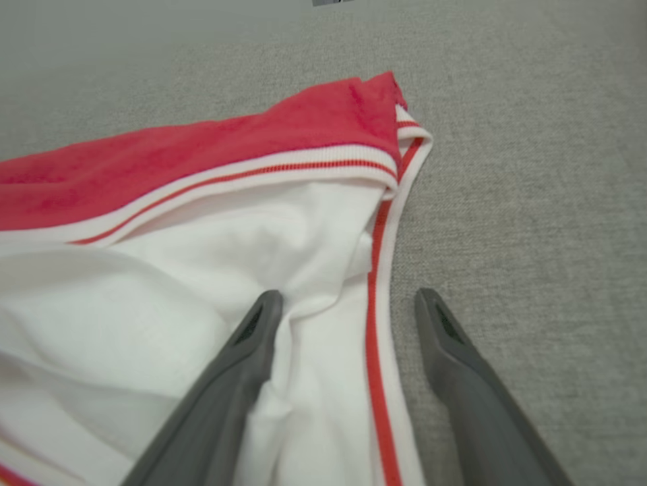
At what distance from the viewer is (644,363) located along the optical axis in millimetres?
68

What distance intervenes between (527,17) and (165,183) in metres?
0.203

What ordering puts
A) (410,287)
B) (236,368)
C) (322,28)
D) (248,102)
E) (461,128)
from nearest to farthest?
(236,368) < (410,287) < (461,128) < (248,102) < (322,28)

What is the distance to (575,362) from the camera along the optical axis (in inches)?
2.85

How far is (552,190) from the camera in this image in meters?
0.101

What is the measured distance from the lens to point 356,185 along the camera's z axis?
9.7 cm

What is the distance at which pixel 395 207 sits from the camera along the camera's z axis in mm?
111

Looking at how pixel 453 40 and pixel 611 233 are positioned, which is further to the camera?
pixel 453 40

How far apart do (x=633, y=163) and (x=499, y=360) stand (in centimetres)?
8.4

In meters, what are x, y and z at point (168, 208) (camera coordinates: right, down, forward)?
(-0.053, -0.012, 0.117)

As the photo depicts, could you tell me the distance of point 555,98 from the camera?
0.419 ft

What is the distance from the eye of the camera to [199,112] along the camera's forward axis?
17.5cm

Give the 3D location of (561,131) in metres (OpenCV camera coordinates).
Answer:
(0.086, -0.041, 0.116)

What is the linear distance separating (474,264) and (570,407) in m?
0.042

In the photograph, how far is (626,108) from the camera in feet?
0.385

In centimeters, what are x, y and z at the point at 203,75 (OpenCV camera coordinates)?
(-7.1, -9.9, 20.7)

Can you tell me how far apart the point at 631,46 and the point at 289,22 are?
7.83 inches

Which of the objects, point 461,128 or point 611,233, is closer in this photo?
point 611,233

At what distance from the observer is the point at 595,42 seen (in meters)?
0.150

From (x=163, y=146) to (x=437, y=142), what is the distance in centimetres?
10.5

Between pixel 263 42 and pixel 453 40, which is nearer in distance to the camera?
pixel 453 40

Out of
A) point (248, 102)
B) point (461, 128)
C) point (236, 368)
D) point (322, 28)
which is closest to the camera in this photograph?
point (236, 368)

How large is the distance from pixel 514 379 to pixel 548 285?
2.8 cm
